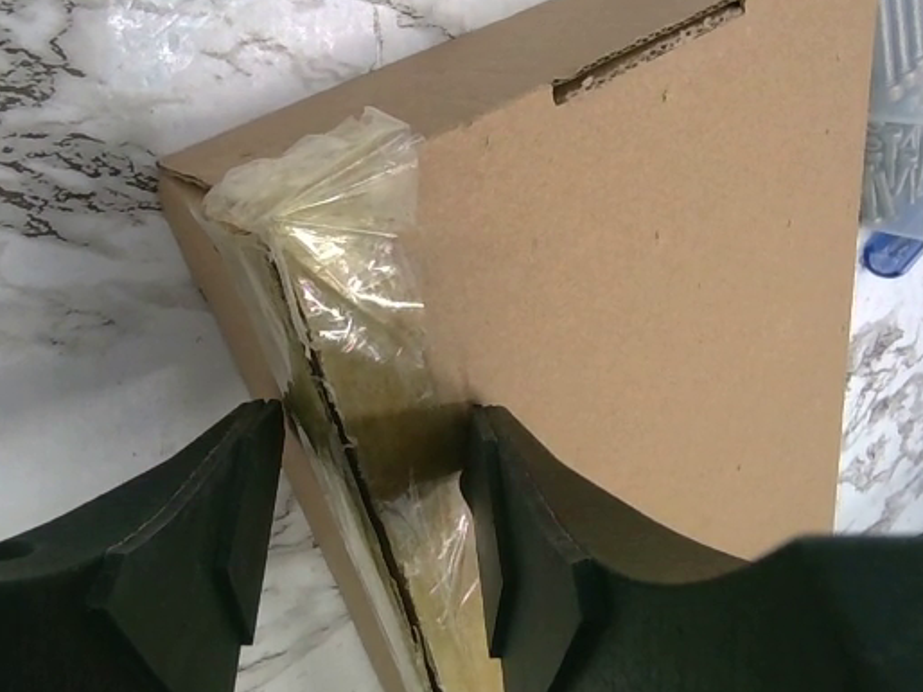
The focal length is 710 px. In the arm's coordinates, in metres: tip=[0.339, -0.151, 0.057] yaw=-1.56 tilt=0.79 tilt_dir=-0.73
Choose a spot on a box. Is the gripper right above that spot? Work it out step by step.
Box: at (918, 164)
Spot straight below the gripper: (370, 419)
Offset right in the picture ≈ 0.304 m
Offset up in the picture ≈ 0.037 m
Picture right, in the arm's axes = (cos(yaw), sin(yaw)) = (cos(-1.56), sin(-1.56)) = (0.011, -1.000)
Picture up, in the arm's axes = (-sin(yaw), cos(yaw)) = (1.000, 0.011)
Move = offset right · picture right + offset up · picture up = 0.304 · (0.011, -1.000) + 0.037 · (1.000, 0.011) = (0.040, -0.304) m
Target = tip + move = (0.339, -0.151) + (0.040, -0.304) = (0.379, -0.455) m
Length of the move = √(0.040² + (-0.304)²) = 0.307 m
Lined up (within 0.02 m)? 0.307 ≥ 0.02, so no
